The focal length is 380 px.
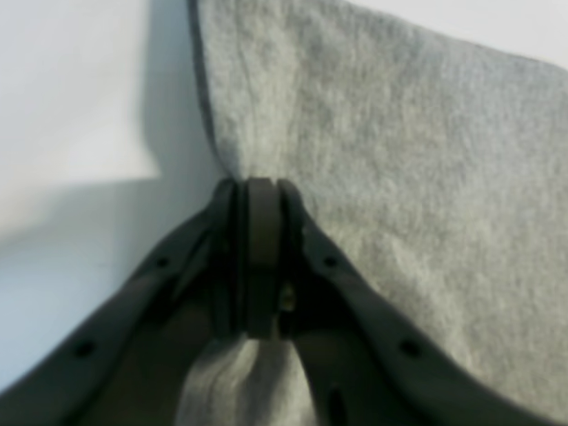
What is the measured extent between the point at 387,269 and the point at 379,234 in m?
0.01

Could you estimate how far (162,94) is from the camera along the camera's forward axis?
102mm

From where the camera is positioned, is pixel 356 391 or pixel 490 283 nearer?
pixel 356 391

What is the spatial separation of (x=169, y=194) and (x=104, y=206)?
0.02 m

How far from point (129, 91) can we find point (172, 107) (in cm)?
1.2

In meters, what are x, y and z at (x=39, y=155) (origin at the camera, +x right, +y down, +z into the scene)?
(-0.061, -0.014, 0.089)

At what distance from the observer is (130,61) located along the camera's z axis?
0.10 m

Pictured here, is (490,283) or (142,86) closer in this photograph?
(142,86)

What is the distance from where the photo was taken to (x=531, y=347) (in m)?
0.14

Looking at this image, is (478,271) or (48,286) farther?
(478,271)

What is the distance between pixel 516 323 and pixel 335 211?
8.1cm

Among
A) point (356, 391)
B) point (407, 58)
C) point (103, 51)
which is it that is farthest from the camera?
point (407, 58)

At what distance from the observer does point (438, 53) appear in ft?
0.45

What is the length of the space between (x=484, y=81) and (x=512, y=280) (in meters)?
0.07

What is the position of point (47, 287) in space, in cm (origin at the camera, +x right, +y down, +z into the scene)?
(-5.9, 1.9, 8.8)

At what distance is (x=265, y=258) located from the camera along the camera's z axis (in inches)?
3.49

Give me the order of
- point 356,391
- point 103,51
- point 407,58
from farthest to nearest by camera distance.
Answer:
point 407,58, point 103,51, point 356,391

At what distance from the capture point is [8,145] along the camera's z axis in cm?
8.6

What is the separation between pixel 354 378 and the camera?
2.71 inches

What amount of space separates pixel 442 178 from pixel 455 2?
0.07 m

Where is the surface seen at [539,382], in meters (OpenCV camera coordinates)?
(0.092, 0.062, 0.141)

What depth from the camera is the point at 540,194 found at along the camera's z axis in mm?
147

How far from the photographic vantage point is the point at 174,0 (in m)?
0.11
